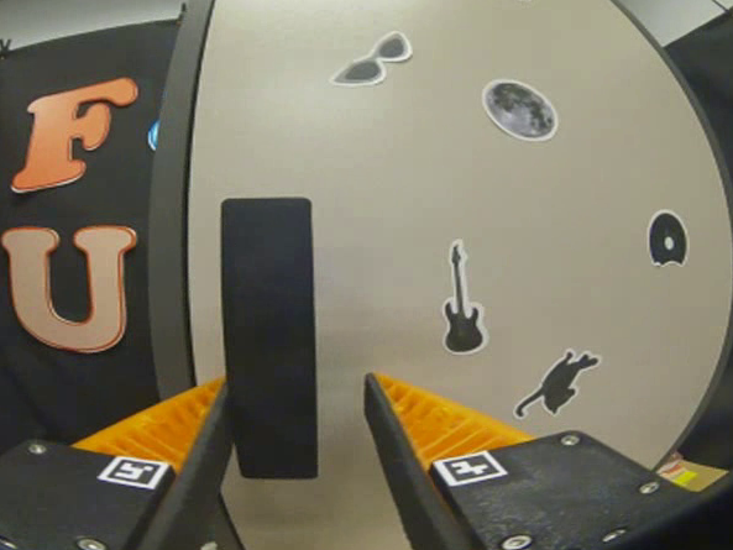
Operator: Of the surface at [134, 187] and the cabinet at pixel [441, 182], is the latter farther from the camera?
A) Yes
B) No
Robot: B
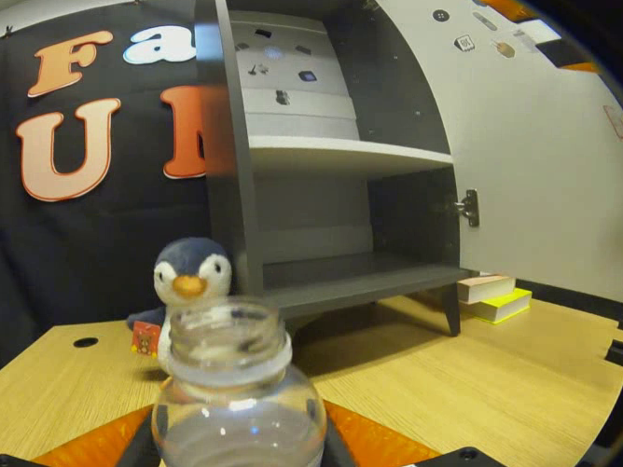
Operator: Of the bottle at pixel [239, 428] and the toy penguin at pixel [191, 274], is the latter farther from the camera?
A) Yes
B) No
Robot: A
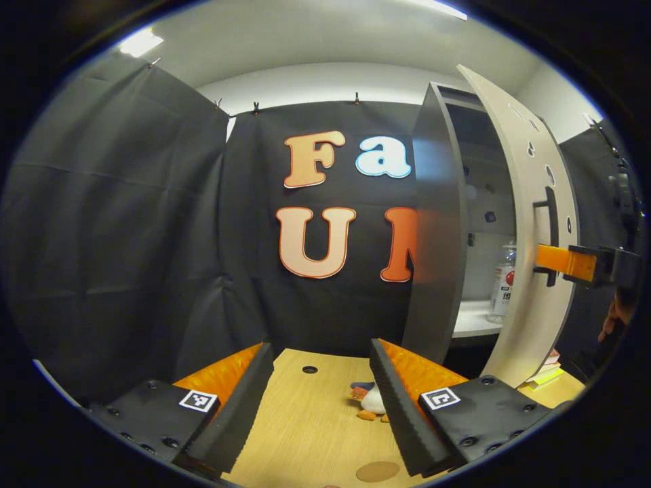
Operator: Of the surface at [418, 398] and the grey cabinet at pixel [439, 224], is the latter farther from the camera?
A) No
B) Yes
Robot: B
